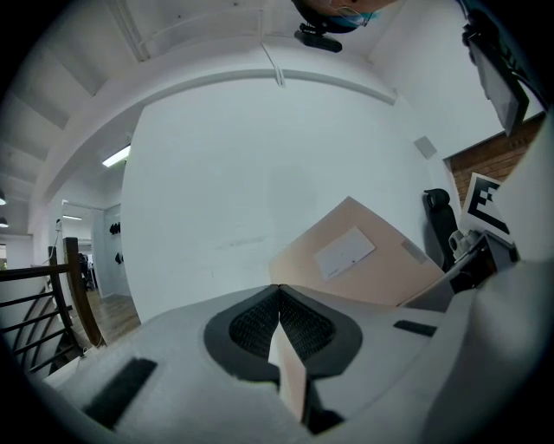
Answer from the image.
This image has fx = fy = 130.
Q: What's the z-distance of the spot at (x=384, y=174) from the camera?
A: ~26.1 inches
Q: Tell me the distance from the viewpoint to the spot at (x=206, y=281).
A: ~19.3 inches
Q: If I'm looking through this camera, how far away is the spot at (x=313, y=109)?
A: ~25.7 inches
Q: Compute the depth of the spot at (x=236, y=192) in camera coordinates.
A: ~21.3 inches
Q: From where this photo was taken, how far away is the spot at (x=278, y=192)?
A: ~22.2 inches
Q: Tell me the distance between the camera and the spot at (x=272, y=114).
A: ~24.1 inches
